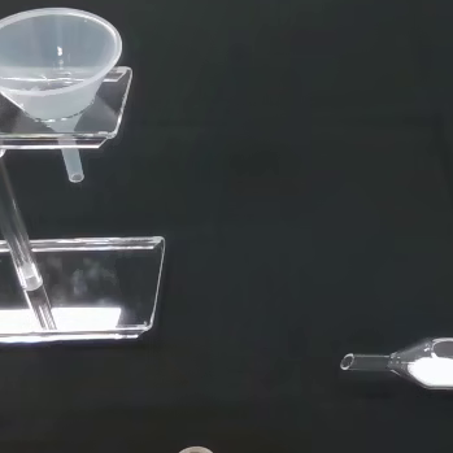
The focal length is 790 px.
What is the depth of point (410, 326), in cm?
61.1
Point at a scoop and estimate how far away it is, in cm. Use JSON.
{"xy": [428, 365], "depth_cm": 57.5}
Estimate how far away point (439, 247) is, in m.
0.673
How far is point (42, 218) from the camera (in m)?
0.699
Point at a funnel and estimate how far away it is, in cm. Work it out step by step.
Position in the image: (46, 68)
Edges: (14, 103), (70, 9)
Size in the image = sqrt((70 - 14)**2 + (103 - 9)**2) = 109 px
Physical size ~ 7.3 cm
Depth = focal length * physical size / size in the image = 790 * 7.3 / 109 = 52.9 cm
